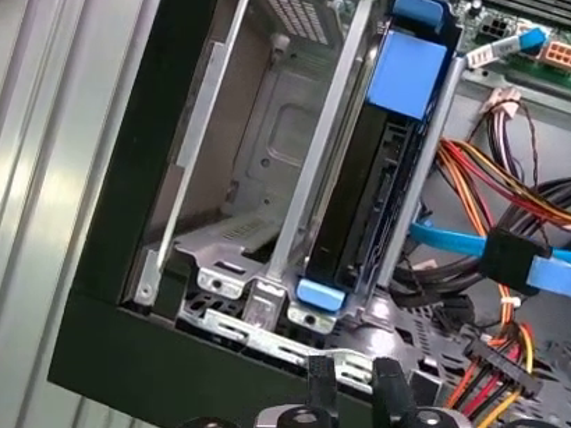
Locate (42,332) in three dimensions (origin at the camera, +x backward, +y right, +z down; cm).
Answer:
(-39.7, -17.0, 8.2)

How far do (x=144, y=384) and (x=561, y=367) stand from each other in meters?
0.227

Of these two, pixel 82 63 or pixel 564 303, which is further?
pixel 82 63

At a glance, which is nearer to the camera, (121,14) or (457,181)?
(457,181)

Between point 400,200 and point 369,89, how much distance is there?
4.2cm

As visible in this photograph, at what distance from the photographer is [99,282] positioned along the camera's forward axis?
0.636ft

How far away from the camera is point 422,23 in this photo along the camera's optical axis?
18.6 centimetres

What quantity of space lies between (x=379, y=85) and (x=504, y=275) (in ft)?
0.259

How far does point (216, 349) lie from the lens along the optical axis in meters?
0.190

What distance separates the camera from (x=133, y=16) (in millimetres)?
364

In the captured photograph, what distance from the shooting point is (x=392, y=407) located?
124 millimetres

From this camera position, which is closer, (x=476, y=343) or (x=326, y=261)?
(x=476, y=343)

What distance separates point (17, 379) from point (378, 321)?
291 mm

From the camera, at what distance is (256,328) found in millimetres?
193

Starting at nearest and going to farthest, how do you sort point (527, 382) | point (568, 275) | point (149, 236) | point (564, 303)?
point (568, 275)
point (527, 382)
point (149, 236)
point (564, 303)

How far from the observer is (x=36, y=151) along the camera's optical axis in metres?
0.383

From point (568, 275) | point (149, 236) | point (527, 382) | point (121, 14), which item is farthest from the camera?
point (121, 14)

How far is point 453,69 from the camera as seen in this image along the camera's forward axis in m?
0.193

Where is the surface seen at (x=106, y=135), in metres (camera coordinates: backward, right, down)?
(-0.375, -0.121, -0.053)

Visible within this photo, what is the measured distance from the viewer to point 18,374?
403mm

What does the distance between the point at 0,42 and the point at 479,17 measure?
1.045ft

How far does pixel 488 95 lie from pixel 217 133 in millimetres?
165

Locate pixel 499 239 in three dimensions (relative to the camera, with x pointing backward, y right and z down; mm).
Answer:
(-146, 57, 7)
